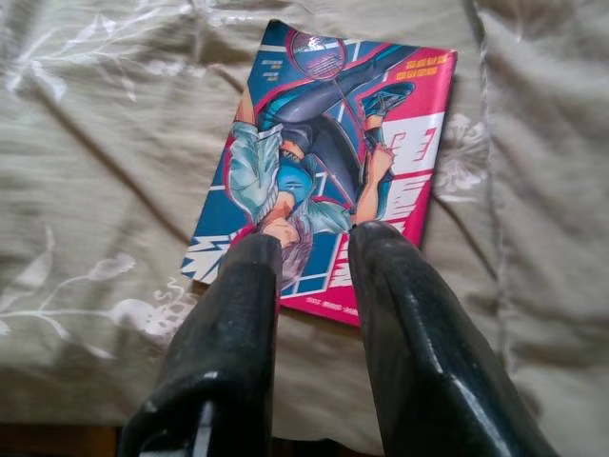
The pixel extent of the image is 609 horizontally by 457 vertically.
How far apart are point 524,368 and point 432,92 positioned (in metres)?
0.188

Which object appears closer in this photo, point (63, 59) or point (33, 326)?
point (33, 326)

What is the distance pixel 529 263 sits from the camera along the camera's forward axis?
0.208m

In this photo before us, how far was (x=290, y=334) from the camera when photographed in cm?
24.9

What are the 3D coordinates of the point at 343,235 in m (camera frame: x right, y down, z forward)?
(0.030, 0.007, 0.251)

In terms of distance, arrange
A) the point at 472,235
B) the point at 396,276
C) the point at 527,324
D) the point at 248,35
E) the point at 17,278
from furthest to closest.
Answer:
the point at 248,35 > the point at 17,278 > the point at 472,235 > the point at 527,324 > the point at 396,276

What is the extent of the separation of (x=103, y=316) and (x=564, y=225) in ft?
0.952

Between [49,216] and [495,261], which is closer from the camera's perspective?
[495,261]

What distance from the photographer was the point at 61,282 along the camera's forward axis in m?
0.276

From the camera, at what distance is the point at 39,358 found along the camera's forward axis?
0.267m

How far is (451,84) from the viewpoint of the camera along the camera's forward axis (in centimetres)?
28.0

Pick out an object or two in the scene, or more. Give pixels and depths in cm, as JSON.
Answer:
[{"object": "colourful comic book", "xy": [333, 162], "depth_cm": 26.7}]

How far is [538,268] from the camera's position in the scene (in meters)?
0.203

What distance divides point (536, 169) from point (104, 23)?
0.364 m

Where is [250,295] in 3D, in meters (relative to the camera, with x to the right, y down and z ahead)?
(-0.008, 0.012, 0.065)

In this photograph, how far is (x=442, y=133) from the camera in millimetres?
270

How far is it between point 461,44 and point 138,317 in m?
0.316

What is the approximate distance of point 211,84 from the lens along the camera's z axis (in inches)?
12.48
